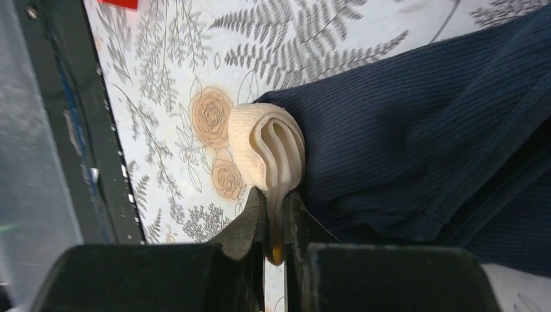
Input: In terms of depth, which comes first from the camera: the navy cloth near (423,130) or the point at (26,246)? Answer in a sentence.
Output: The navy cloth near (423,130) is nearer.
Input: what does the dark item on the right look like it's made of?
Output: soft woven or knit fabric
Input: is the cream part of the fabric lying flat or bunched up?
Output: it's bunched up into folds.
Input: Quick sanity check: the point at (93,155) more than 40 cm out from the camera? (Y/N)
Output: N.
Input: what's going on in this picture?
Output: a dark gripper is holding or reaching for the bunched-up cream end of a dark navy piece of fabric on a surface printed with ferns and leaves.
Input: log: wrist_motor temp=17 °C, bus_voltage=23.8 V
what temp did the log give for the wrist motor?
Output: the log gave 17 °C for the wrist motor.
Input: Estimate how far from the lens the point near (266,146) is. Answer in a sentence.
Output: The camera is 12.8 cm from the point near (266,146).
